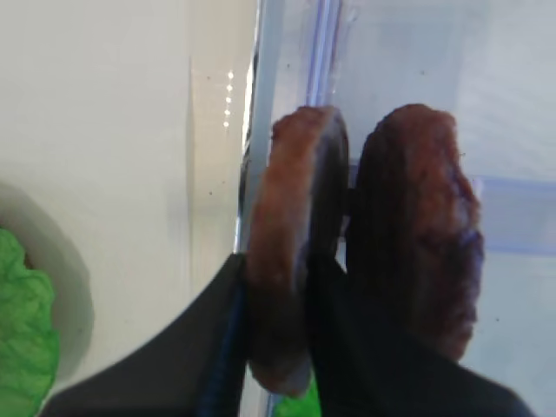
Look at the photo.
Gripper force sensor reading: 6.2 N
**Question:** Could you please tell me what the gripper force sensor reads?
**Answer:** The gripper force sensor reads 6.2 N.

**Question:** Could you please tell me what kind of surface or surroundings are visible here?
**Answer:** The view shows a pale, cream-coloured surface on the left and clear, see-through plastic on the right.

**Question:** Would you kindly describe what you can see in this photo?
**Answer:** Two brown, patty-like pieces are side by side near the middle, with the dark, blurry gripper at the bottom edge. A bright green, leafy-looking item is at the left, and a bit of green also shows near the bottom.

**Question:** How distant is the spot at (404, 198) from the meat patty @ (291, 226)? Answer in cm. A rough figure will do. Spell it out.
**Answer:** three centimetres

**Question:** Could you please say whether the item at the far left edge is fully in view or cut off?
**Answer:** It is cut off by the left edge of the photo.

